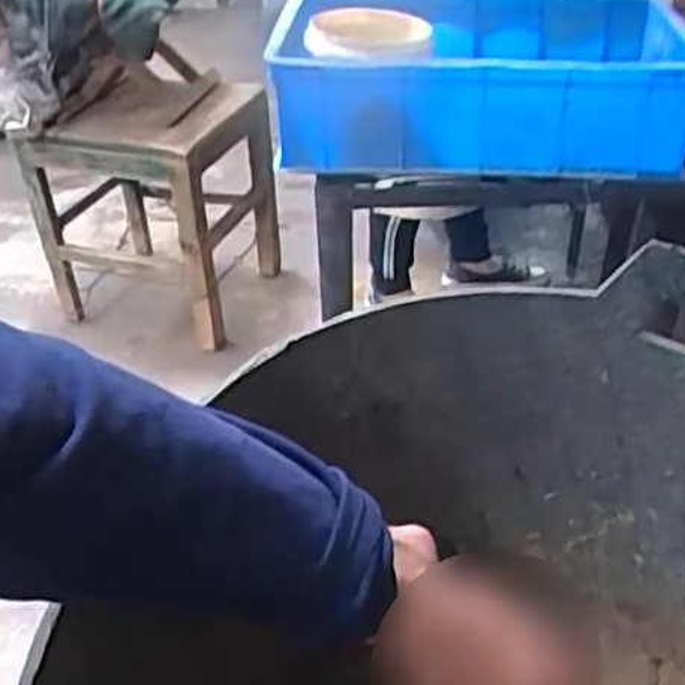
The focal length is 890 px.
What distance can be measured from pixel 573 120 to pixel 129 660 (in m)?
0.893

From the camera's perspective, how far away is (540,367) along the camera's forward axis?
477 millimetres

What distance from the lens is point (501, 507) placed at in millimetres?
528

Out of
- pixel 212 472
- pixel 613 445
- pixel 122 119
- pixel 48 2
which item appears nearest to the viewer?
pixel 212 472

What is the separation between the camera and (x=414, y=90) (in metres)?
1.088

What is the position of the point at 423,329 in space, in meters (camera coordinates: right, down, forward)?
(0.042, -0.007, 0.457)

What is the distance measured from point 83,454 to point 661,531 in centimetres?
34.5

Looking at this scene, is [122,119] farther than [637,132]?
Yes

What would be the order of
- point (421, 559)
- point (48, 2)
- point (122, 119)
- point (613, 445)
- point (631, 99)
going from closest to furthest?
point (421, 559)
point (613, 445)
point (631, 99)
point (48, 2)
point (122, 119)

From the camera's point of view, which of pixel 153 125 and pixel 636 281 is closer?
pixel 636 281

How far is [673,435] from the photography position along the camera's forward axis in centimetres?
46.6

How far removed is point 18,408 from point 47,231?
1893 mm

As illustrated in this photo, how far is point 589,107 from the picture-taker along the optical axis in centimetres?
106.9

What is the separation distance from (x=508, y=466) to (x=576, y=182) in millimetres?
661

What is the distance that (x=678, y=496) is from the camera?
476 mm

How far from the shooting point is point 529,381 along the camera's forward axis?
1.582 feet

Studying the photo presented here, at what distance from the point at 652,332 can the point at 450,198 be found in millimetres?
732

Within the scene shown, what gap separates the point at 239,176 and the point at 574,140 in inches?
72.14

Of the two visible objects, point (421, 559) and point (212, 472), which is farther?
point (421, 559)

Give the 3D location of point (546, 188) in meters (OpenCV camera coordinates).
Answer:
(0.250, -0.189, 1.095)

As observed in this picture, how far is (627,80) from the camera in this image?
1034 millimetres

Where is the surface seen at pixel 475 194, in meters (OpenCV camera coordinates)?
(0.172, -0.191, 1.151)

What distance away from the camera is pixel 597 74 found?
1029 millimetres
